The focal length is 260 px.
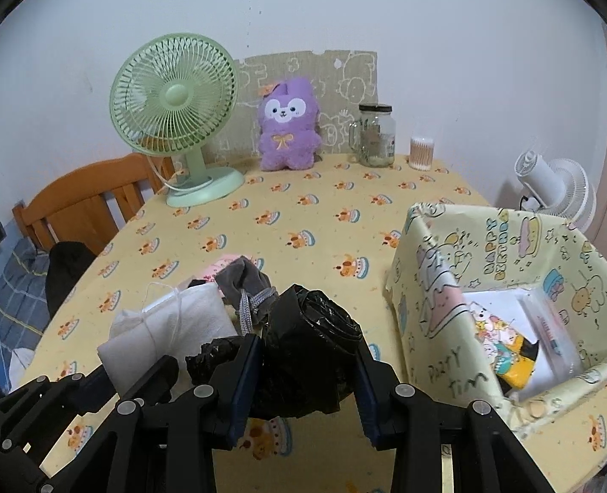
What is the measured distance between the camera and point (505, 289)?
0.678 ft

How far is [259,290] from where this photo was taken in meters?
0.210

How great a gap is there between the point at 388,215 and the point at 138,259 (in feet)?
1.237

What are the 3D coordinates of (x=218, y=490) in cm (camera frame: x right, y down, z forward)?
(-5.6, 15.4, 10.7)

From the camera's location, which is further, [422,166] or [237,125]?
[237,125]

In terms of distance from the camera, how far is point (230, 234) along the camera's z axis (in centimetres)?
36.4

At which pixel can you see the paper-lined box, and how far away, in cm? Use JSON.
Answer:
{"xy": [433, 289], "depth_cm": 12.5}

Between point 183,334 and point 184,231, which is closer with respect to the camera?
point 183,334

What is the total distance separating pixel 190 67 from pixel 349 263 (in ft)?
1.250

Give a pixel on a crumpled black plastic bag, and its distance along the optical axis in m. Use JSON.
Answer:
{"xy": [305, 344], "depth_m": 0.094}

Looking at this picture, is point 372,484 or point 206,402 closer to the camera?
point 206,402

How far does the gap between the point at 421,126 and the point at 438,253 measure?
0.620 metres

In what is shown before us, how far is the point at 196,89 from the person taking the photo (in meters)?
0.335

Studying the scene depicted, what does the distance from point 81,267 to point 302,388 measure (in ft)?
2.825

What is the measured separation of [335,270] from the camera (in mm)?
280

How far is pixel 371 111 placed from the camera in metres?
0.486

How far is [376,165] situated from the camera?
0.550m

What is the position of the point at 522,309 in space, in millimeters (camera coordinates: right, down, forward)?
(220, 55, 190)

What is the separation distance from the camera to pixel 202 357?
4.93 inches
